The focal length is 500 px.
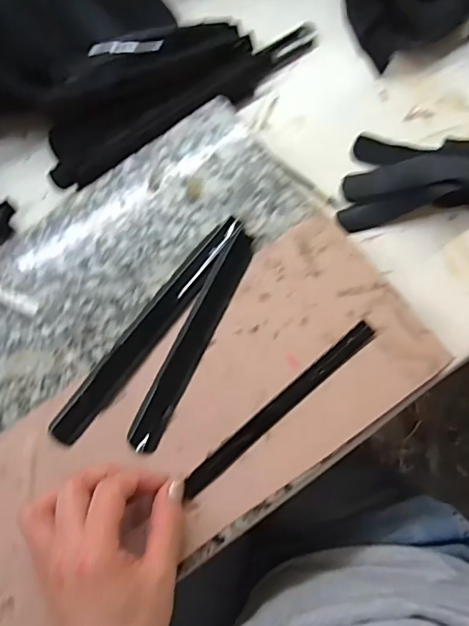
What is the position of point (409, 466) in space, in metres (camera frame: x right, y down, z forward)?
(0.362, 0.316, 1.039)

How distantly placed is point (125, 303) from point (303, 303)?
134 millimetres

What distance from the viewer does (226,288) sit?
1.235 ft

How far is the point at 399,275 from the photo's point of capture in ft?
1.304

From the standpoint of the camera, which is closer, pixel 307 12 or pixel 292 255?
pixel 292 255

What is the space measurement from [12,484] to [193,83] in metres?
0.348

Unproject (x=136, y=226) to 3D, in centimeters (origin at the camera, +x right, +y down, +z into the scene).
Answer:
(-7.7, -6.8, 39.5)

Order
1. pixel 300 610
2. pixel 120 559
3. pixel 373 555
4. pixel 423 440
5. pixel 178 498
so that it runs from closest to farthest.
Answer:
pixel 120 559
pixel 178 498
pixel 300 610
pixel 373 555
pixel 423 440

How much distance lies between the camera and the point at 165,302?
0.377 meters

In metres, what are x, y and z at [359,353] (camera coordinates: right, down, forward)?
(0.090, 0.029, 0.364)

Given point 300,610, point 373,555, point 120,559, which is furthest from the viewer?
point 373,555

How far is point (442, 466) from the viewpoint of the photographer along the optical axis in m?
1.028

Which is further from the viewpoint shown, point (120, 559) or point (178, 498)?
point (178, 498)

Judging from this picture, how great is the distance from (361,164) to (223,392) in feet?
0.729

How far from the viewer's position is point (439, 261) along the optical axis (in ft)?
1.303

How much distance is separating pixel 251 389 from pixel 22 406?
168mm

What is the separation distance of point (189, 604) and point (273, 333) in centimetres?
25.3

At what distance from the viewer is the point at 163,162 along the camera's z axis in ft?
1.333

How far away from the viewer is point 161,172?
40.4 centimetres

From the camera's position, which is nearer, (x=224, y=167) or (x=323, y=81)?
(x=224, y=167)

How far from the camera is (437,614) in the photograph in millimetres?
352

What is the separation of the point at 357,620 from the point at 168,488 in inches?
6.39

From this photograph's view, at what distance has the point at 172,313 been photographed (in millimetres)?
374
